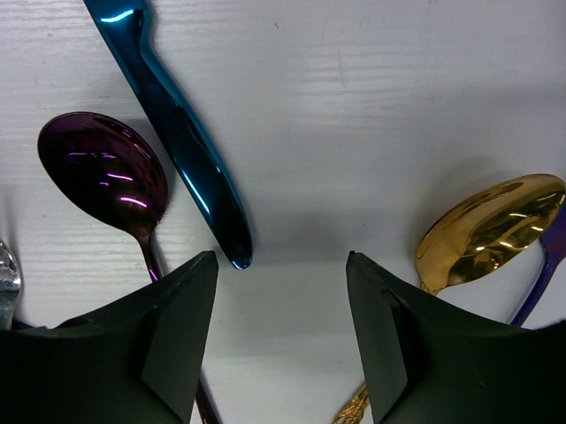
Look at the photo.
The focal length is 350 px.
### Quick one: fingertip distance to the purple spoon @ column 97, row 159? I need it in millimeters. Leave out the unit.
79

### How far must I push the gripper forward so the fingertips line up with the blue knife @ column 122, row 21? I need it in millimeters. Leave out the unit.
42

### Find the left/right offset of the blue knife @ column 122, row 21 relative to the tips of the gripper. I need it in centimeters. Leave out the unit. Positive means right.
-5.3

